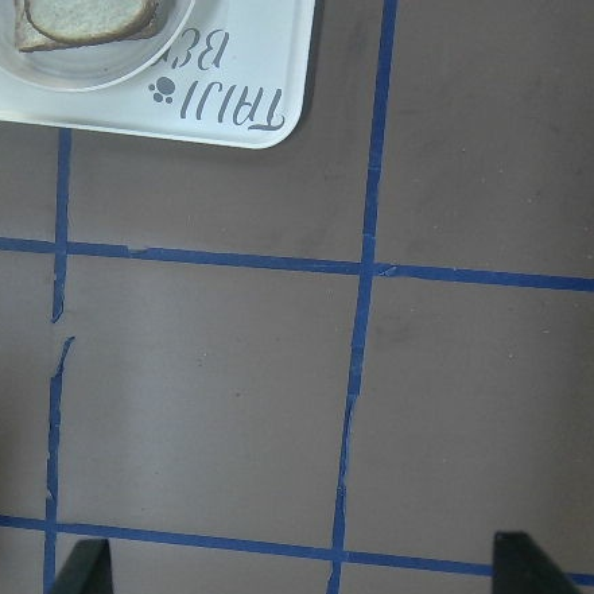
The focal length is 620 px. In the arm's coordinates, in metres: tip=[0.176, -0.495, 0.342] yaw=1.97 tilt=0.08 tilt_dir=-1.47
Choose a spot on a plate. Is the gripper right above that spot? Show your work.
Plate: at (101, 66)
Where the gripper would land: (303, 365)
Gap right in the image ≈ -0.152 m
Gap up in the image ≈ 0.238 m
Image right, in the arm's axes = (cos(yaw), sin(yaw)) = (cos(1.97), sin(1.97)) = (-0.389, 0.921)
Image up, in the arm's axes = (-sin(yaw), cos(yaw)) = (-0.921, -0.389)
Move = gap right * image right + gap up * image up = -0.152 * (-0.389, 0.921) + 0.238 * (-0.921, -0.389) = (-0.160, -0.233) m
New position = tip + move = (0.176, -0.495) + (-0.160, -0.233) = (0.016, -0.728) m
Length of the move = sqrt((-0.160)^2 + (-0.233)^2) = 0.283 m
Lined up (within 0.02 m)? 0.283 >= 0.02, so no
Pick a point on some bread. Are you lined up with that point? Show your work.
Bread: at (68, 20)
Where the gripper would land: (303, 365)
Gap right in the image ≈ -0.164 m
Gap up in the image ≈ 0.258 m
Image right, in the arm's axes = (cos(yaw), sin(yaw)) = (cos(1.97), sin(1.97)) = (-0.389, 0.921)
Image up, in the arm's axes = (-sin(yaw), cos(yaw)) = (-0.921, -0.389)
Move = gap right * image right + gap up * image up = -0.164 * (-0.389, 0.921) + 0.258 * (-0.921, -0.389) = (-0.174, -0.251) m
New position = tip + move = (0.176, -0.495) + (-0.174, -0.251) = (0.002, -0.746) m
Length of the move = sqrt((-0.174)^2 + (-0.251)^2) = 0.305 m
Lined up (within 0.02 m)? 0.305 >= 0.02, so no
